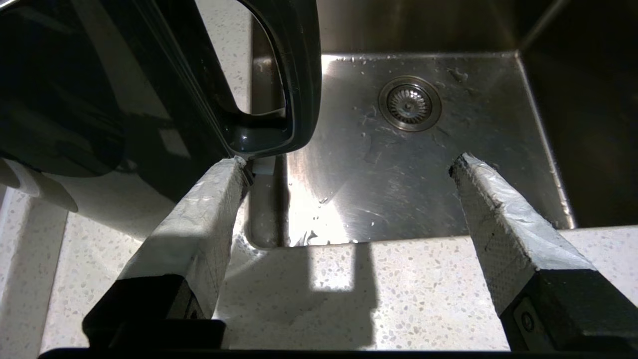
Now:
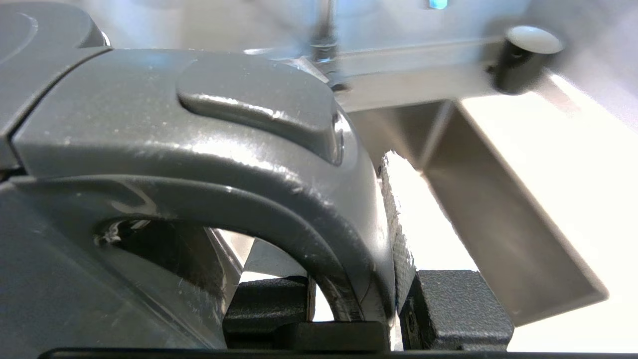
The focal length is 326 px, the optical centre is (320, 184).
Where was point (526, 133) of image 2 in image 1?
out of view
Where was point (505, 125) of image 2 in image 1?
out of view
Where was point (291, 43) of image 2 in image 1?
out of view
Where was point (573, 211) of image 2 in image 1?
out of view
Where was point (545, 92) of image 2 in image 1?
out of view
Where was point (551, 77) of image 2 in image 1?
out of view
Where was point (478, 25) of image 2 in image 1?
out of view
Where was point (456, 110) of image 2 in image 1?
out of view
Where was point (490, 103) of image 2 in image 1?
out of view
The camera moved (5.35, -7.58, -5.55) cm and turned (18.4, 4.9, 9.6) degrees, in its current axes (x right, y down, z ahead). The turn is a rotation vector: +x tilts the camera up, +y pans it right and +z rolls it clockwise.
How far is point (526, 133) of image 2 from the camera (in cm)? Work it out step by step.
In image 1: out of view, so can't triangulate
Estimated depth ≈ 55.5 cm
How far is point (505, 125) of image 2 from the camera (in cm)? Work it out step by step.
In image 1: out of view, so can't triangulate
Estimated depth ≈ 56.6 cm
